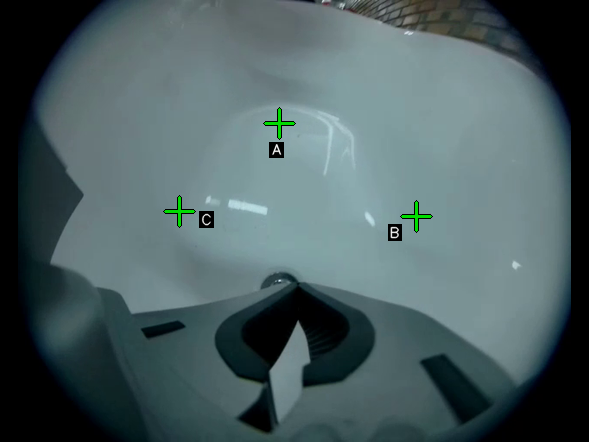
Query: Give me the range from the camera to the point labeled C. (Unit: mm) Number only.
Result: 202
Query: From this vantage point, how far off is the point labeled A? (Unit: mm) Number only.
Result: 216
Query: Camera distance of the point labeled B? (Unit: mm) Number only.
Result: 212
